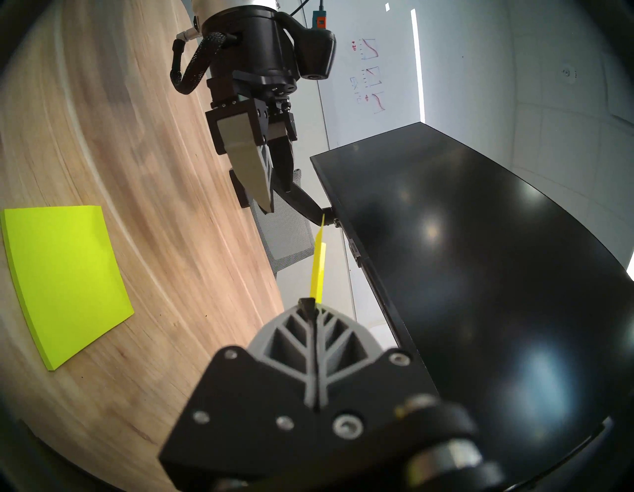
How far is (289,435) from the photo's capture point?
4.8 cm

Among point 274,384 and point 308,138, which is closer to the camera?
point 274,384

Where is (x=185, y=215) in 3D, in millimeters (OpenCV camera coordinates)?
(-155, -30, 282)

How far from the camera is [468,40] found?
1604 mm

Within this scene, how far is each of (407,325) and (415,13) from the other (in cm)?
226.9

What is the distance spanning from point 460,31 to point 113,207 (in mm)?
2571

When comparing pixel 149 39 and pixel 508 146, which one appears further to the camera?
pixel 508 146

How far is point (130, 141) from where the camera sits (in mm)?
196

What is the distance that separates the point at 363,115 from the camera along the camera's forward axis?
1.825 m

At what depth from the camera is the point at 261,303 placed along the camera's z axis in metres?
0.550

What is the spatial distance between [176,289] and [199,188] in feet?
0.587

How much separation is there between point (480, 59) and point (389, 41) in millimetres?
884

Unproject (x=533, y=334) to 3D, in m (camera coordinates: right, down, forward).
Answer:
(0.251, 0.108, 0.229)

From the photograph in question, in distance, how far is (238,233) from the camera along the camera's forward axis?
51.2 centimetres

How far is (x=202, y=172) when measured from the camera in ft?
1.221

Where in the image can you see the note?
(318,264)

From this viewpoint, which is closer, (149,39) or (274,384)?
(274,384)

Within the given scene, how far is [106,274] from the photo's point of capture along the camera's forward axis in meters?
0.135
